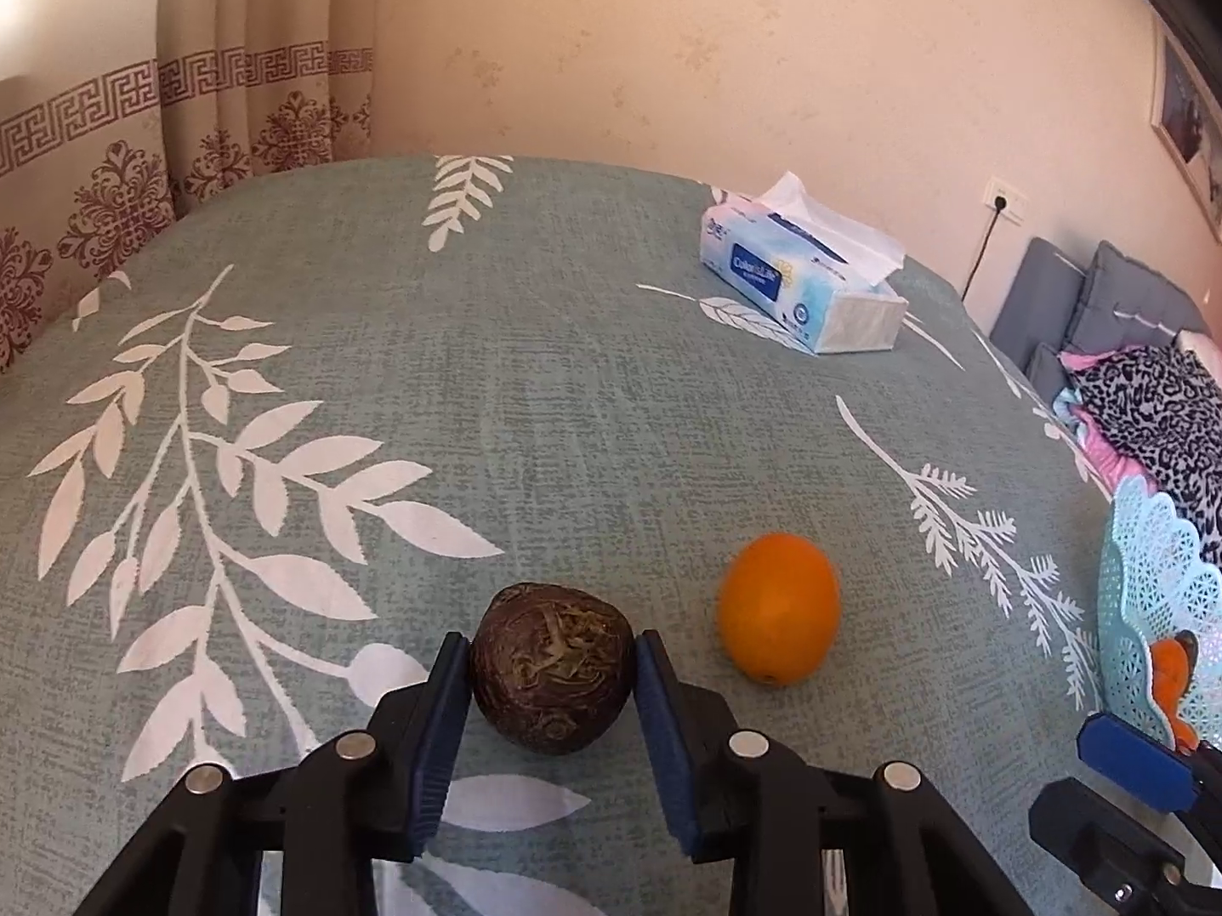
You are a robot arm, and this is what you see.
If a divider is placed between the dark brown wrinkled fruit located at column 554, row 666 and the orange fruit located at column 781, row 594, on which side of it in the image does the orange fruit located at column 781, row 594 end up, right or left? right
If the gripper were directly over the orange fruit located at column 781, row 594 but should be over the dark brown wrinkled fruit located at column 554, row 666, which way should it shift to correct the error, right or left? left
